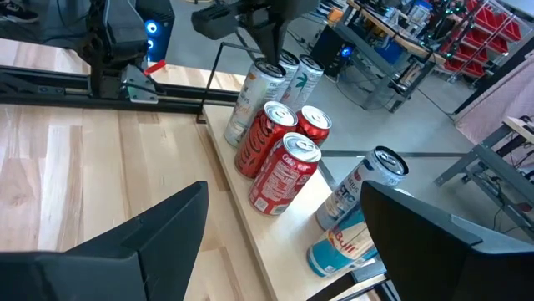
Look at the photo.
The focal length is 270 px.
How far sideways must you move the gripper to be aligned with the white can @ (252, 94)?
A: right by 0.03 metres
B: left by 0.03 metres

B: left by 0.03 metres

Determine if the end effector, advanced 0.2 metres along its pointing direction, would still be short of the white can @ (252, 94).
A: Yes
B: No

A: Yes

